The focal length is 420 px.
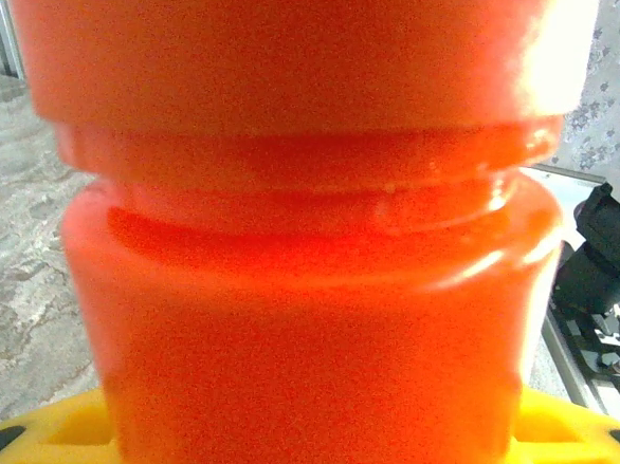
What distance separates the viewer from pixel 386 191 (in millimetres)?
50

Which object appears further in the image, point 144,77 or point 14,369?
point 14,369

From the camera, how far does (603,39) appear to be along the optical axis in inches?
23.05

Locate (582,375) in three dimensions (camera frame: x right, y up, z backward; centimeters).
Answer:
(25.8, -13.6, -39.0)

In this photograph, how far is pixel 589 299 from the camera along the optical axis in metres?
0.431

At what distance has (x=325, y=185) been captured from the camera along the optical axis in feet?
0.158

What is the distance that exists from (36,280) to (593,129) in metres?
0.792

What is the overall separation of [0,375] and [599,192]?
516 millimetres

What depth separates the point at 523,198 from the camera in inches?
2.39

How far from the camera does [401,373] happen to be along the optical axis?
0.164 feet

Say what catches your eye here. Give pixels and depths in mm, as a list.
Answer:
- bottle [304, 295]: 46 mm

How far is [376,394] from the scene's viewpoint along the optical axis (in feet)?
0.165

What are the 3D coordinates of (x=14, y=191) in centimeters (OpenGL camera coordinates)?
(-29.9, 4.1, -41.4)

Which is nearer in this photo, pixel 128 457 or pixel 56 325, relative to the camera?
pixel 128 457

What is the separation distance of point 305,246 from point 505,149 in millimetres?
28

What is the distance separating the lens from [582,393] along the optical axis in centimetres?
37.5

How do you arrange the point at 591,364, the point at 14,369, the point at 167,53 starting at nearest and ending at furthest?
the point at 167,53
the point at 14,369
the point at 591,364

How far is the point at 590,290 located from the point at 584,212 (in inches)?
3.32
